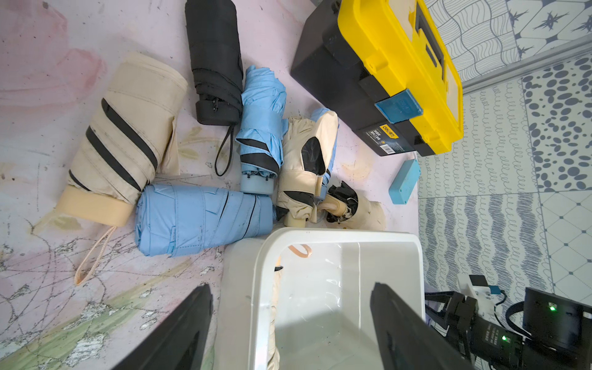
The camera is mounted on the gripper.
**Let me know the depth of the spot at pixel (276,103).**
approx. 29.9 cm

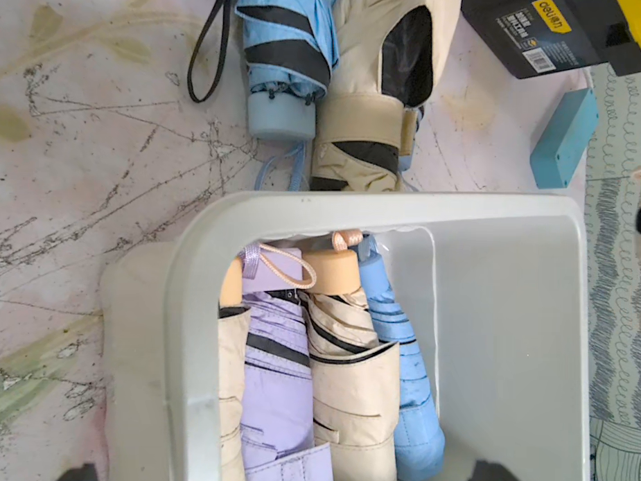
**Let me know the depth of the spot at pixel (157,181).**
approx. 26.6 cm

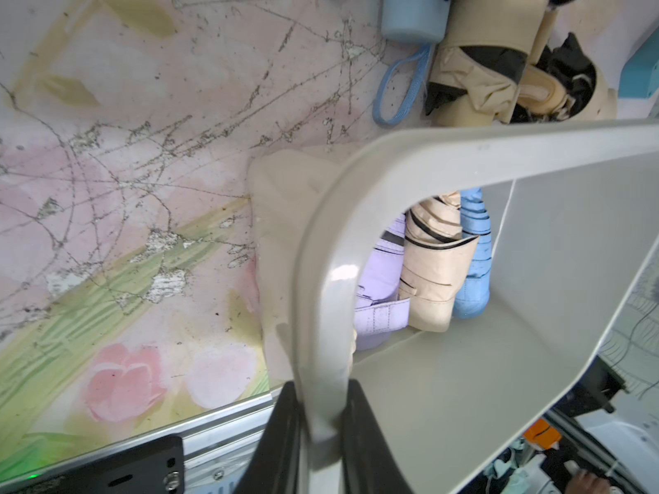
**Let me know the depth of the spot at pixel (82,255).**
approx. 15.7 cm

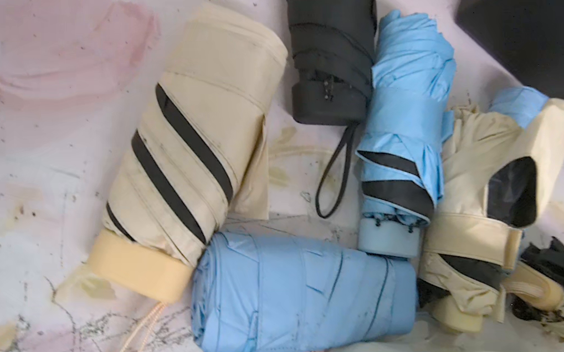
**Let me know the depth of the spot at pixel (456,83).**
approx. 34.9 cm

